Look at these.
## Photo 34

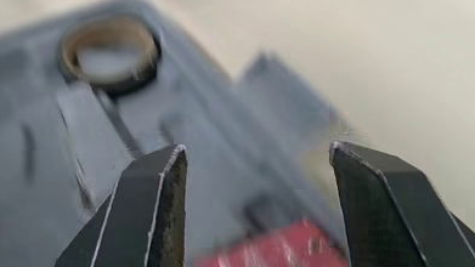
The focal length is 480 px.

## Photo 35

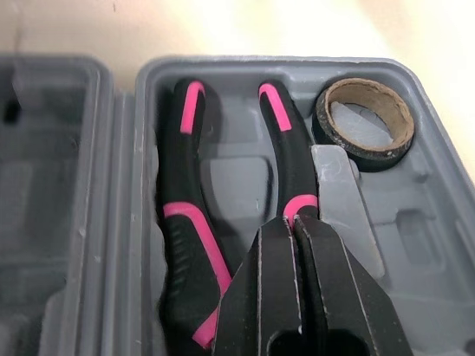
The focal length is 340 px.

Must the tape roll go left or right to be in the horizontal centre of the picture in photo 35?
Left.
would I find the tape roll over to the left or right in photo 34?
Left.
